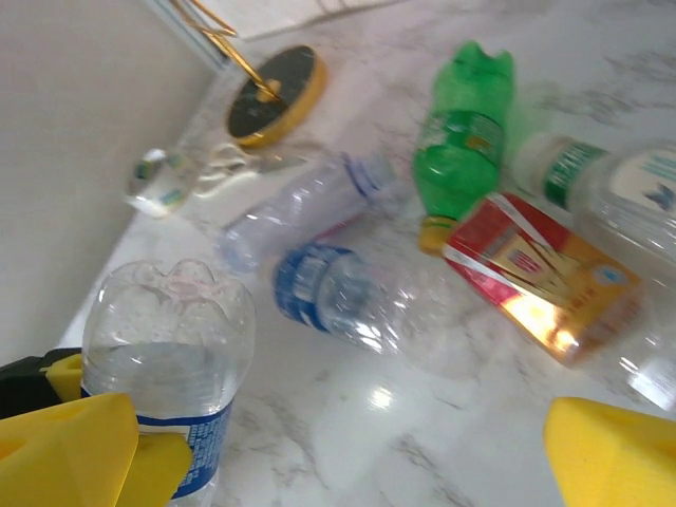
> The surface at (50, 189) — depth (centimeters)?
61.4 cm from the camera.
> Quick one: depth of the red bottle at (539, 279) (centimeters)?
20.8 cm or so.
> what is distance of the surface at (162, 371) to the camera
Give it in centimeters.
15.3 cm or so.
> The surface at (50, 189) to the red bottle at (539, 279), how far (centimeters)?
About 67.7 cm, straight-line.
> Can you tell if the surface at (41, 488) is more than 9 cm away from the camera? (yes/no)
no
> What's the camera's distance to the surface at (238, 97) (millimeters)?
Depth: 578 mm.
